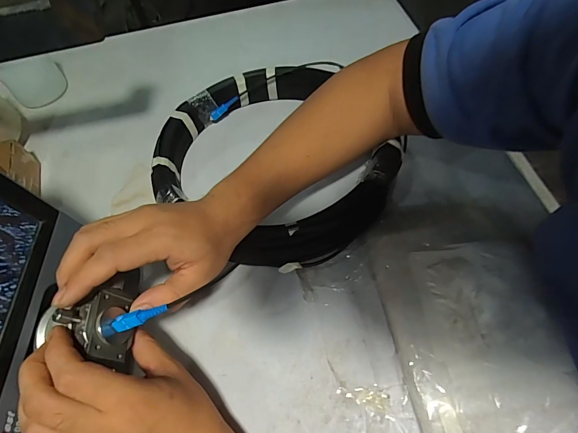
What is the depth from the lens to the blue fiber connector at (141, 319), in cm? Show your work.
Edge pixels: (110, 328), (168, 306)
Real size across the view ≈ 4.4 cm
Apparent size = sqrt((168 - 110)^2 + (328 - 306)^2) = 62 px
Focal length ≈ 350 px
Distance from the camera = focal length * real size / apparent size = 350 * 4.4 / 62 = 24.8 cm
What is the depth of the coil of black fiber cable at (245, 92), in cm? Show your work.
Edge pixels: (150, 167), (400, 167)
Real size across the view ≈ 30.5 cm
Apparent size = 400 - 150 = 250 px
Distance from the camera = focal length * real size / apparent size = 350 * 30.5 / 250 = 42.7 cm
